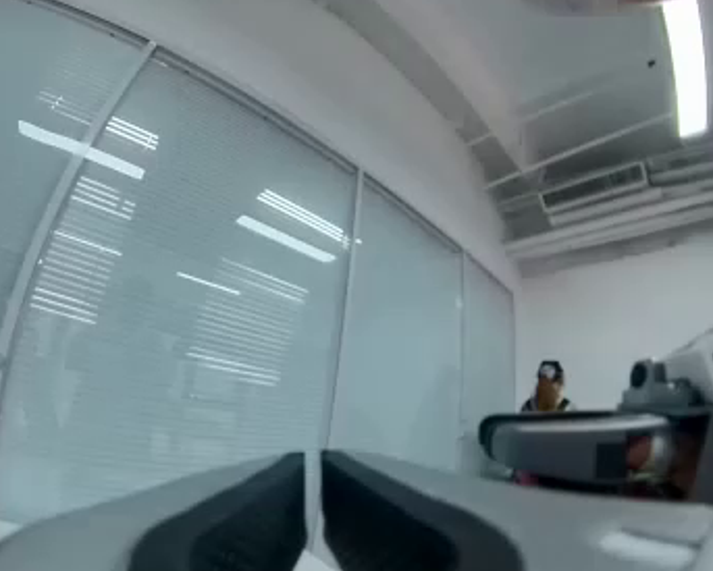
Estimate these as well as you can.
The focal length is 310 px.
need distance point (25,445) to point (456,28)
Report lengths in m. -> My estimate is 2.966 meters.
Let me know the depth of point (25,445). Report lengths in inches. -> Roughly 19.1 inches from the viewpoint.
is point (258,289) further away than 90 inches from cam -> Nope
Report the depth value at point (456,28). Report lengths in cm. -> That's 179.6 centimeters.
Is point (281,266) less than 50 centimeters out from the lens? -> Nope
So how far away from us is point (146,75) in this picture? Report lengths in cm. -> 90.5 centimeters.
